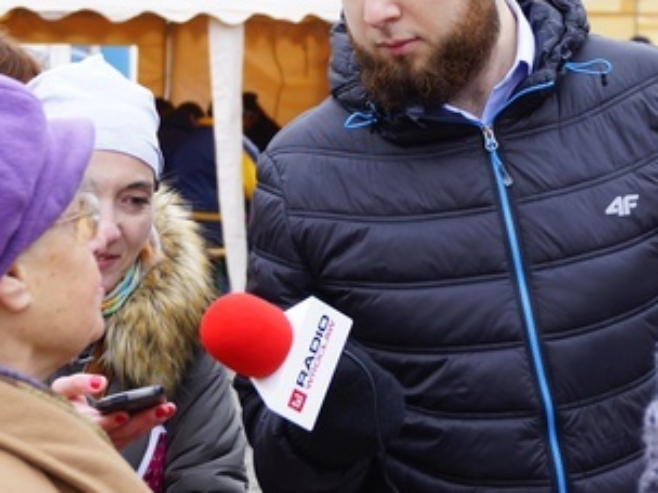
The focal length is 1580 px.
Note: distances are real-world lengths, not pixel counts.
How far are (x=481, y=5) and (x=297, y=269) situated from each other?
461 mm

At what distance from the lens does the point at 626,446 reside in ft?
7.21

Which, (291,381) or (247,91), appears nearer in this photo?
(291,381)

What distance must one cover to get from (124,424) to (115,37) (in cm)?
1130

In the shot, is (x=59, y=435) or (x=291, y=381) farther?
(x=291, y=381)

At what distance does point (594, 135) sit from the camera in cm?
225

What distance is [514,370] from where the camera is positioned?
2.15 metres

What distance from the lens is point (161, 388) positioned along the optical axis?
2.23 meters

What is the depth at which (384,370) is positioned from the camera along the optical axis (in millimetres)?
2165

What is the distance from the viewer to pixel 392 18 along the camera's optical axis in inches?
86.5

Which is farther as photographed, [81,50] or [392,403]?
[81,50]

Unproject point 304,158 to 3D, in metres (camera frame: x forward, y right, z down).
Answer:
(2.30, -0.04, -0.13)

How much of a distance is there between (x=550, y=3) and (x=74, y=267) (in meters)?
0.98

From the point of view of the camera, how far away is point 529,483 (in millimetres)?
2156

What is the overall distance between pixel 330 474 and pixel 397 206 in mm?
379

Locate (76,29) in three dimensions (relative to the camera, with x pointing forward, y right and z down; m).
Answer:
(12.45, -1.99, -1.72)

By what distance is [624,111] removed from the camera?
228 cm

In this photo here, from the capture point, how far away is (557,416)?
2156 mm

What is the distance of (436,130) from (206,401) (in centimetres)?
65

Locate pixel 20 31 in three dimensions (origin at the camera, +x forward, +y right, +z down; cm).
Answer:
(1183, -231, -161)

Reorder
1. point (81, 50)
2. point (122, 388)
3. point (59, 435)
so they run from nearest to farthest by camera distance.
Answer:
point (59, 435) < point (122, 388) < point (81, 50)

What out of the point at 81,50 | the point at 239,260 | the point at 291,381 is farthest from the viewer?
the point at 81,50

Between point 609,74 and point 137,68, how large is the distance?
1134cm
